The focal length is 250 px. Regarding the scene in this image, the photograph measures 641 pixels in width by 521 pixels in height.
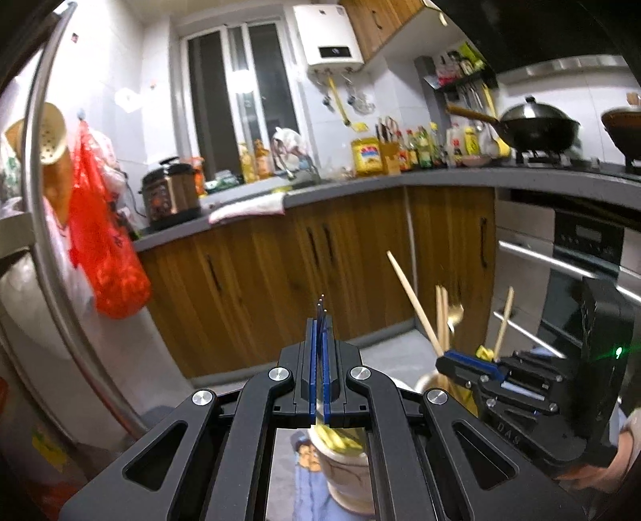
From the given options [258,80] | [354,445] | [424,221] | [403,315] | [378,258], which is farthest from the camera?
[258,80]

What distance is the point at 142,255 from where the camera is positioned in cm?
80.5

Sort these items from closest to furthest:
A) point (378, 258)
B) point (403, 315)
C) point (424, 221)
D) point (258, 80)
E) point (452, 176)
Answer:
1. point (452, 176)
2. point (424, 221)
3. point (378, 258)
4. point (403, 315)
5. point (258, 80)

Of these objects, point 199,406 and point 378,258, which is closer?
point 199,406

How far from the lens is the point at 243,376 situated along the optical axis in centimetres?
107.0

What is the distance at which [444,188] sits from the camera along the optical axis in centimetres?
71.8

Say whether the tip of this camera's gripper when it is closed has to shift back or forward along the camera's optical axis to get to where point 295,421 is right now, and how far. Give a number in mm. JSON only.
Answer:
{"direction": "back", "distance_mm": 63}

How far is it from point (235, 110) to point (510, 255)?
1667mm

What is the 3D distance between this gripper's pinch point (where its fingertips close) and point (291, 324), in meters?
0.941

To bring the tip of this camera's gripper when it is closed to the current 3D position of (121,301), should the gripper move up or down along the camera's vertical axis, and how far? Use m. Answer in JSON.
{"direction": "down", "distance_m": 0.076}

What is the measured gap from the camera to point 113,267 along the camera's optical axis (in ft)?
1.802

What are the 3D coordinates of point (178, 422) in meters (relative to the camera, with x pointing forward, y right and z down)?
(0.053, -0.042, 0.046)

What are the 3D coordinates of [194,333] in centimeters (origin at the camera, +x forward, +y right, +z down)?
(94.7, -55.3, 29.8)

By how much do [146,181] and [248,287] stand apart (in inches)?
25.84

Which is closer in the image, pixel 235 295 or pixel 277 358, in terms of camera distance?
pixel 235 295

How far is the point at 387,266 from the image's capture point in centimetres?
105.5

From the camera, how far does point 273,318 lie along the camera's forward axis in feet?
3.308

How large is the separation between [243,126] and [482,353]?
66.15 inches

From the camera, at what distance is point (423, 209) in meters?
0.886

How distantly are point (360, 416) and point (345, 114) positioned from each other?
5.223 ft

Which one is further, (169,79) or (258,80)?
(258,80)

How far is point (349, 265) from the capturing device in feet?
3.329

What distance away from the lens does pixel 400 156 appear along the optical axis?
1.201 meters

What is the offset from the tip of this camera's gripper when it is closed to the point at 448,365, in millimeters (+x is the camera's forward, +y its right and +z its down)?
(40, 105, 48)

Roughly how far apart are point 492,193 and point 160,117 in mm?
1585

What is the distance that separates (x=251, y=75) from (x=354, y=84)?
704 mm

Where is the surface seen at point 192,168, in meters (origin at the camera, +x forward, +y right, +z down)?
(0.957, -0.588, -0.440)
